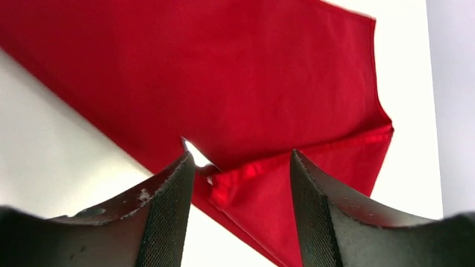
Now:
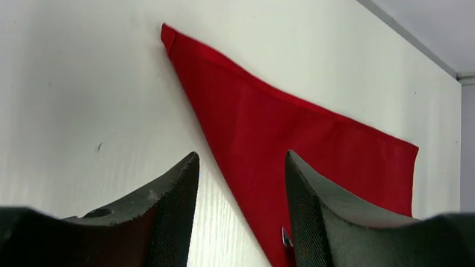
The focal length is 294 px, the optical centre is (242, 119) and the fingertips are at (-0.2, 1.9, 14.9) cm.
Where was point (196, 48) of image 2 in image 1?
out of view
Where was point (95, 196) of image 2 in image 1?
out of view
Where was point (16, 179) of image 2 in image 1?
out of view
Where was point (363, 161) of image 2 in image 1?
[301, 39]
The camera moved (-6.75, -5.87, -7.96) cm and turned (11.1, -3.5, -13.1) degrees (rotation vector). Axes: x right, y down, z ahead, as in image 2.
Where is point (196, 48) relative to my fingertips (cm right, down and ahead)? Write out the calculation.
Match in image 1: out of view, so can't triangulate
Depth by eye ≈ 20.8 cm
Right of the camera = (x - centre x) * depth / focal length = (196 - 242) * 20.8 / 294 = -3.3 cm
Down from the camera = (y - centre y) * depth / focal length = (48 - 119) * 20.8 / 294 = -5.0 cm
From the fingertips = (right, down, depth) - fingertips = (-3.3, -5.0, 20.8) - (-0.2, 1.9, 14.9) = (-3.1, -6.9, 5.9) cm
Would closing now pinch that exact spot? no
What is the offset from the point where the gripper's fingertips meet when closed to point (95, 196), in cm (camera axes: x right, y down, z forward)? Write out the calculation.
Match in image 1: out of view, so can't triangulate
Depth by eye ≈ 16.7 cm
Right of the camera ≈ -8.5 cm
Down from the camera ≈ 4.4 cm
From the fingertips = (right, down, depth) - fingertips = (-8.5, 4.4, 16.7) - (-0.2, 1.9, 14.9) = (-8.3, 2.5, 1.8) cm
Would closing now pinch that exact spot? no
